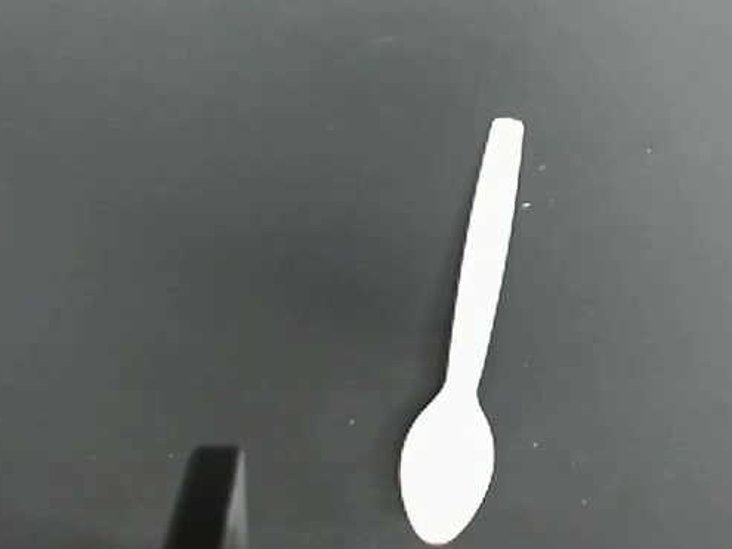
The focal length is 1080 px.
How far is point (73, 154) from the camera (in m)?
0.356
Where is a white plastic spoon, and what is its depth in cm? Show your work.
Location: (472, 332)
Edge pixels: (438, 545), (474, 183)
Span in the image = √((474 - 438)² + (545 - 183)²) = 364 px
True span ≈ 13.3 cm
Depth = focal length × true span / span in the image = 1080 × 13.3 / 364 = 39.5 cm
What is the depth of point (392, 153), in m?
0.355
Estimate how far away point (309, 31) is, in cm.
34.3
